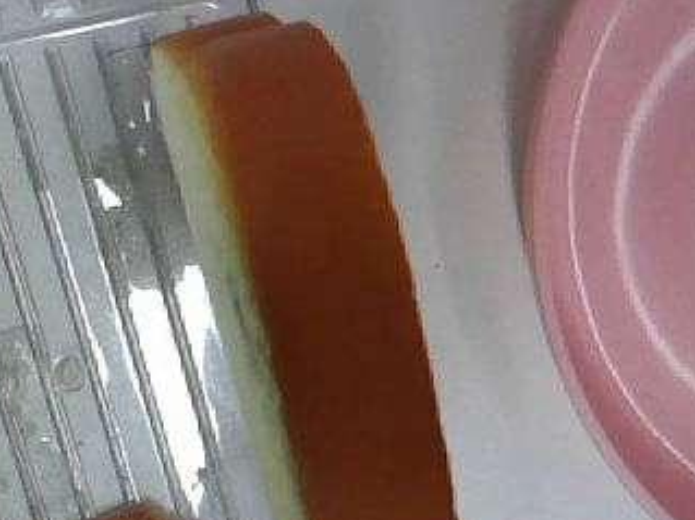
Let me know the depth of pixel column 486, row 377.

27.5 cm.

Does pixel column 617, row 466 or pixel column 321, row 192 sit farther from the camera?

Pixel column 617, row 466.

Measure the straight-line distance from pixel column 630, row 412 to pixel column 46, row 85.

16.2 cm.

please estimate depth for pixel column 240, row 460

27.4 cm.

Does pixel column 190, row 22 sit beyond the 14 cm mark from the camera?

Yes.

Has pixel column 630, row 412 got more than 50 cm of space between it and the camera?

No.

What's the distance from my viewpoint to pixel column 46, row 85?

25.7 cm.

